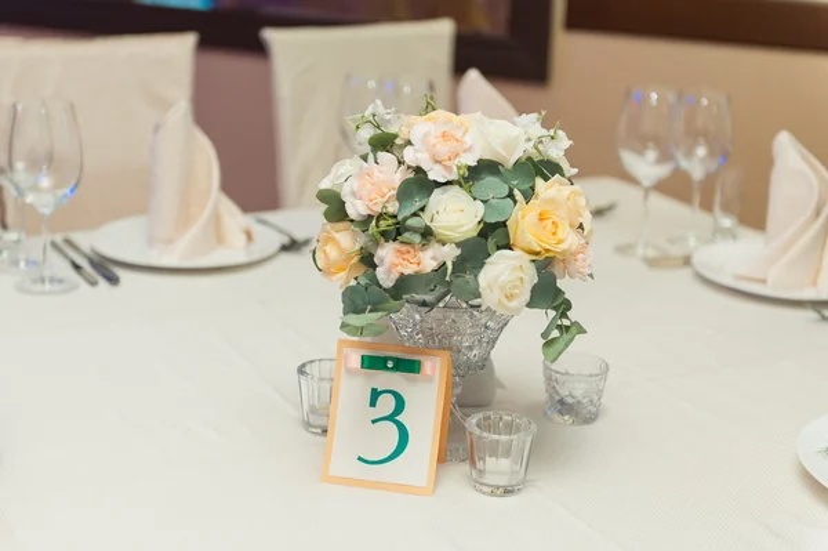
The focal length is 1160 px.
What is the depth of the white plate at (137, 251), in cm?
170.3
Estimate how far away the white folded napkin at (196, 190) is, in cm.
167.8
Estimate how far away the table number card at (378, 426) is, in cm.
106.7
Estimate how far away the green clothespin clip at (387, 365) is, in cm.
106.8
